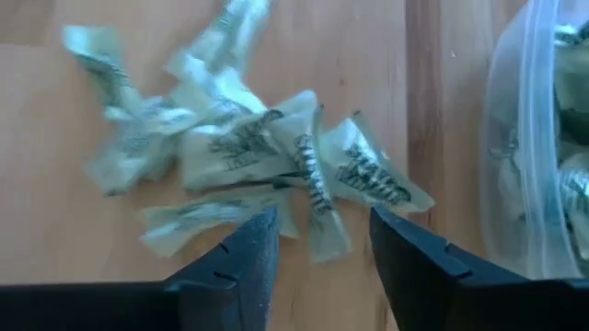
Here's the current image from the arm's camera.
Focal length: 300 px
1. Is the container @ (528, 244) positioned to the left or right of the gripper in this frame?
Pretty sure it's right.
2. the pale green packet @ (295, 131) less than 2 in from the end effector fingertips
yes
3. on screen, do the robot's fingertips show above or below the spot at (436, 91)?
The robot's fingertips appear below the spot at (436, 91) in the frame.
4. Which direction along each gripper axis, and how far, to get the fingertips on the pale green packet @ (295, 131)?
Shift 0.5 in to the left, 1.0 in up and 1.0 in forward.
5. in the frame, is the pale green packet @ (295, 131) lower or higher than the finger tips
In the frame, the pale green packet @ (295, 131) appears higher than the finger tips.
